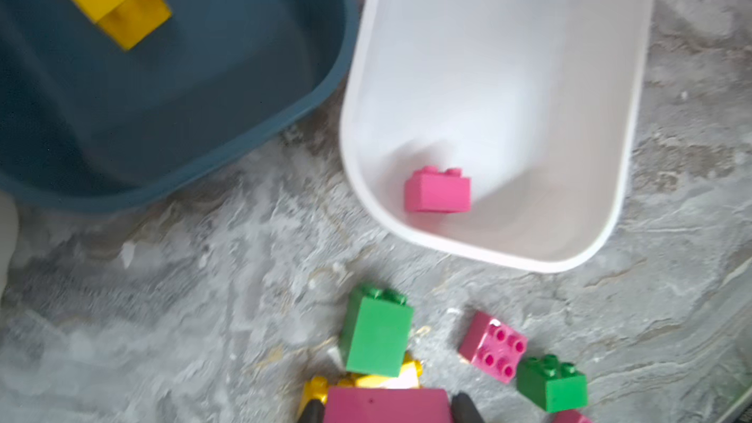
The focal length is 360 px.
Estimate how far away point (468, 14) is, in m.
0.249
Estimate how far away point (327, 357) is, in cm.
22.2
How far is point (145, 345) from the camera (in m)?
0.197
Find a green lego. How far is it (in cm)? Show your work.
Position in the image: (550, 382)
Opposite edges: (517, 388), (586, 379)
Span in pixels = sqrt((586 - 517)**2 + (388 - 379)**2) = 70 px
True span ~ 4.4 cm
Distance = focal length * true span / span in pixels = 360 * 4.4 / 70 = 22.6 cm
